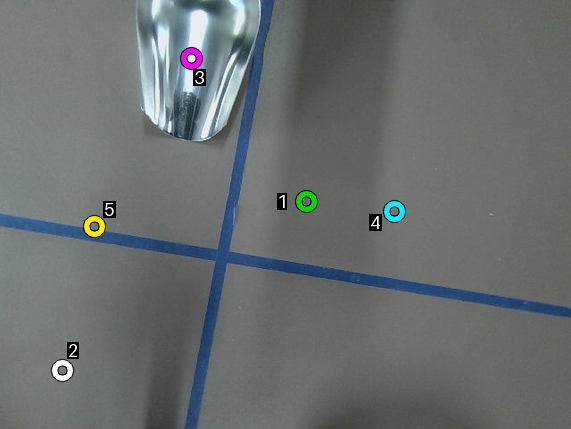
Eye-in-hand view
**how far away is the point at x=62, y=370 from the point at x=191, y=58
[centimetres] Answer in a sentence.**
Measured in 3D, the distance from the point at x=191, y=58 to the point at x=62, y=370 is 28.3 cm.

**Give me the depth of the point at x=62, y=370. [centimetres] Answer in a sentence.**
In camera coordinates, the point at x=62, y=370 has a depth of 34.3 cm.

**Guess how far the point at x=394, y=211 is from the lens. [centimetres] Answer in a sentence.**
The z-distance from the camera to the point at x=394, y=211 is 38.2 cm.

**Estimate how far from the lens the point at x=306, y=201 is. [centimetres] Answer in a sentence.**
The picture puts the point at x=306, y=201 at a depth of 37.3 cm.

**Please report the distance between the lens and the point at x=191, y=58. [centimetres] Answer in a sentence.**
The distance between the lens and the point at x=191, y=58 is 34.9 cm.

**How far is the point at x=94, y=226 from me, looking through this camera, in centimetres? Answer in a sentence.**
The point at x=94, y=226 sits 35.1 cm from the camera.

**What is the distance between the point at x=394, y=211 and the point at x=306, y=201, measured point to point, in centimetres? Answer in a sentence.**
In the real scene, the point at x=394, y=211 and the point at x=306, y=201 are separated by 8.3 cm, point to point.

